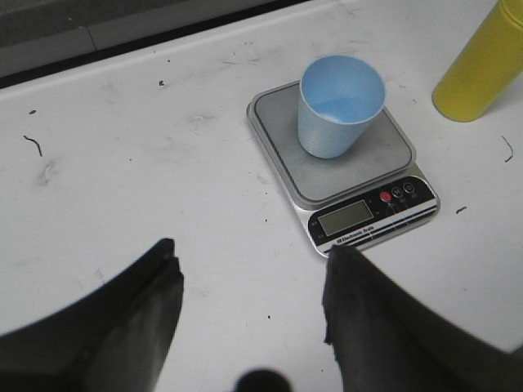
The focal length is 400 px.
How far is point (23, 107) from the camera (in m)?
0.465
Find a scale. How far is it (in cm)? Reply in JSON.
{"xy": [360, 198], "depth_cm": 41.4}
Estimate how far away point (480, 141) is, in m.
0.484
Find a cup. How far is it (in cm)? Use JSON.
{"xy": [341, 90], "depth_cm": 38.8}
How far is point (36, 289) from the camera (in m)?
0.376
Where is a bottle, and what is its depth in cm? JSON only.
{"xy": [489, 63], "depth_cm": 41.7}
